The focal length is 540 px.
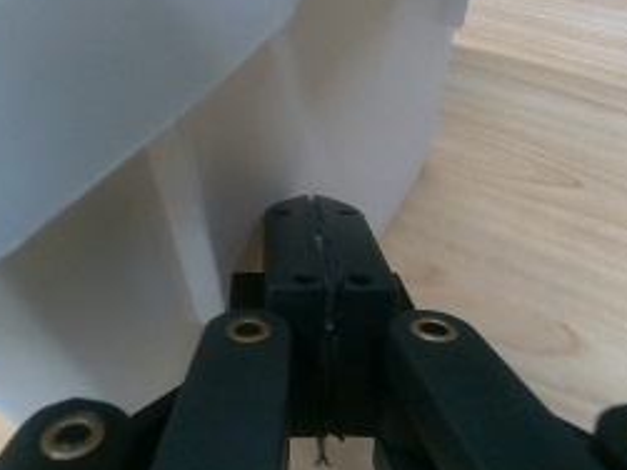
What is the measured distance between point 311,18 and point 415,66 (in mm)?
81

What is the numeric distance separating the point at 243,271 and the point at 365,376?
35 mm

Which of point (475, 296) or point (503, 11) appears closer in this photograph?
point (475, 296)

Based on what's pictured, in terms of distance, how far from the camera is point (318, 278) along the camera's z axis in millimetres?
83

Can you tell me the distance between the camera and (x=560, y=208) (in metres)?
0.194

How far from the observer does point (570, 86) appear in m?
0.238

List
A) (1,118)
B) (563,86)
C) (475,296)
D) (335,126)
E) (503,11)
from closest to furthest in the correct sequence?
(1,118) < (335,126) < (475,296) < (563,86) < (503,11)

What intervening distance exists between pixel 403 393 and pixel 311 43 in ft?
0.198

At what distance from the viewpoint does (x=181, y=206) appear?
8.5 cm

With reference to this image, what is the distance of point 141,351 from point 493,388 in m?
0.059

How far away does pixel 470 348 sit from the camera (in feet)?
0.239

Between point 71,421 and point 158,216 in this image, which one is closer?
point 71,421

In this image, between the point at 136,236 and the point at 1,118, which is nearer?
the point at 1,118

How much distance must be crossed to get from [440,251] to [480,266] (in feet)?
0.043

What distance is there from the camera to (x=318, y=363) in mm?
82

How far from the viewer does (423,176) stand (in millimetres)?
206

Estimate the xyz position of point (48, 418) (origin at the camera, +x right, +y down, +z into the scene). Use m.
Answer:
(-0.030, 0.021, 0.059)

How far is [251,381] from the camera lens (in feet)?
0.211

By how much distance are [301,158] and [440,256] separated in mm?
84

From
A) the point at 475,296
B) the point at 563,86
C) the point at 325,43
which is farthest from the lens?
the point at 563,86

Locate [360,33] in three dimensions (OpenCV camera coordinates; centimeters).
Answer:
(1.0, -4.3, 11.6)

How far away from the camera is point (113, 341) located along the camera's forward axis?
0.087m

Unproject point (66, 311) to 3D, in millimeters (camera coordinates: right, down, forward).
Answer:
(-37, 11, 78)
